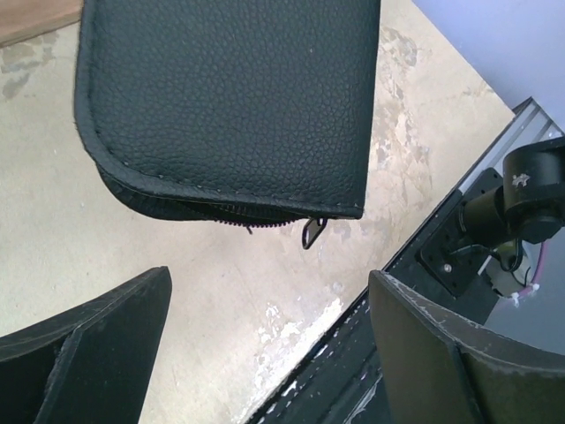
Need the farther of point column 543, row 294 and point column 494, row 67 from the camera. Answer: point column 494, row 67
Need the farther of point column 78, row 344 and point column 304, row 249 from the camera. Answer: point column 304, row 249
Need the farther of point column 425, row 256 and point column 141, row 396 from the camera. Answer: point column 425, row 256
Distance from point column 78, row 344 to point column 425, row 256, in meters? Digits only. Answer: 0.408
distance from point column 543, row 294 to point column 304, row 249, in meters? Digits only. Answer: 0.331
